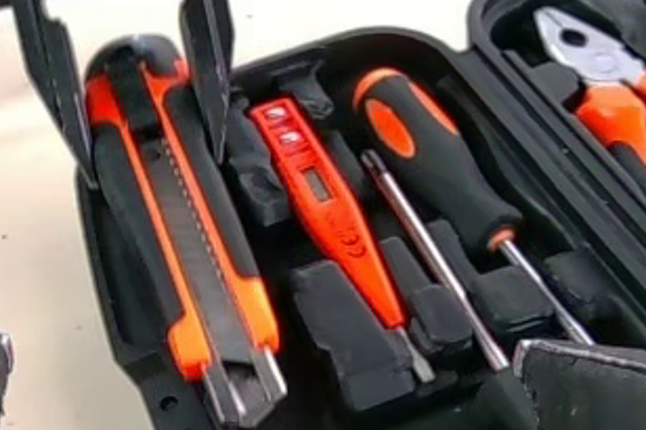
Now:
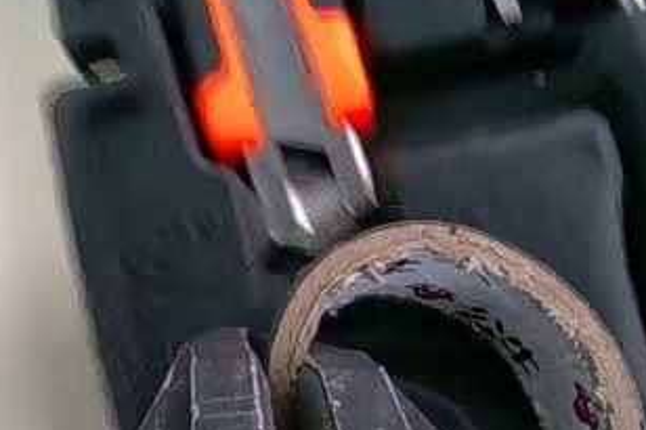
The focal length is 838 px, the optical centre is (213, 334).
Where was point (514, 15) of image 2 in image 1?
[429, 375]
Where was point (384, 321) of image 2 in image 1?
out of view
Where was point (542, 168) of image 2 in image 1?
out of view
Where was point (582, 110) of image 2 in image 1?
out of view
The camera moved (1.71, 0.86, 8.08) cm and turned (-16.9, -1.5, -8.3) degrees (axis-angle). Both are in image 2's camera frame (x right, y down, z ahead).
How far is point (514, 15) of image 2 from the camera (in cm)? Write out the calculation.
Same point in image 1: (429, 375)
Lens distortion: small
Corrected for the turn = (429, 375) rotated by (16.9, 1.5, 8.3) degrees = (468, 158)
Shift in y = 158 - 15 = 143 px
Pixels from centre = 158 - 334 = -176 px
Depth = (focal length × move down - pixels from centre × move ahead) / shift = (838 × 0.86 - (-176) × 8.08) / 143 = (720.68 - (-1422.08)) / 143 = 2142.76 / 143 = 15.0 cm
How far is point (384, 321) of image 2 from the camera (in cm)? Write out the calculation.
Same point in image 1: out of view, so can't triangulate
Depth by eye ≈ 11.1 cm
